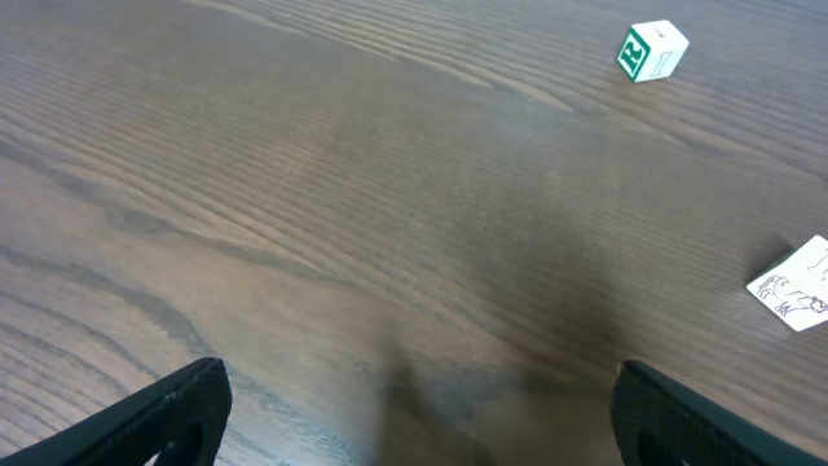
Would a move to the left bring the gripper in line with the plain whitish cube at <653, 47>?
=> No
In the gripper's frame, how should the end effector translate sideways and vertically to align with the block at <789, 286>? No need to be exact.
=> It's 18 centimetres to the right and 4 centimetres down in the gripper's frame.
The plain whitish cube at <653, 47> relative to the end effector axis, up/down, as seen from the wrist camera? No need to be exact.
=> Move 6 centimetres up.
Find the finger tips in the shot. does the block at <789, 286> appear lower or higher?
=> The block at <789, 286> is higher in the shot.
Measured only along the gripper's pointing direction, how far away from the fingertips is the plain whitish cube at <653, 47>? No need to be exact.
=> 25 centimetres.
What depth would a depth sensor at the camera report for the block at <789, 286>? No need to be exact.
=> 20 centimetres or so.
